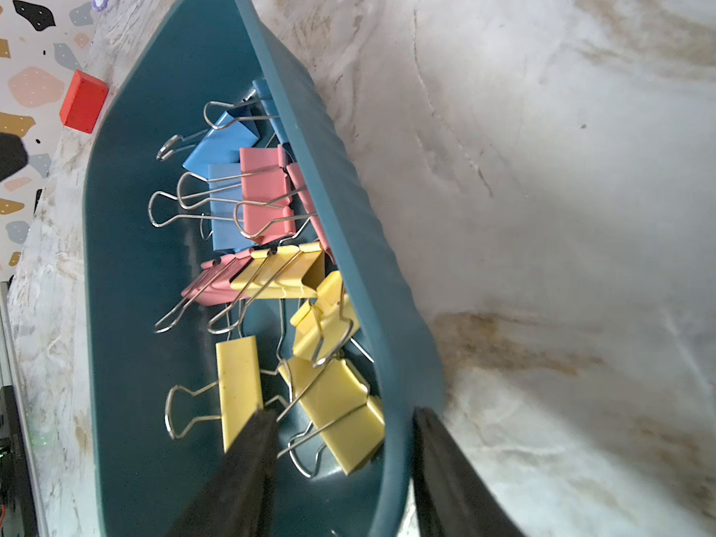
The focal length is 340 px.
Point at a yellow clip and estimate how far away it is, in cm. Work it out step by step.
Pixel: (336, 395)
Endpoints: (312, 421), (366, 385)
Apparent size = sqrt((366 - 312)^2 + (421 - 385)^2) = 65 px
Physical size: about 2.7 cm
Distance = focal length * physical size / apparent size = 340 * 2.7 / 65 = 14.1 cm
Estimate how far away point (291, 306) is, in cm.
18.0
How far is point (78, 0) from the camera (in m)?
0.49
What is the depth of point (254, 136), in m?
0.20
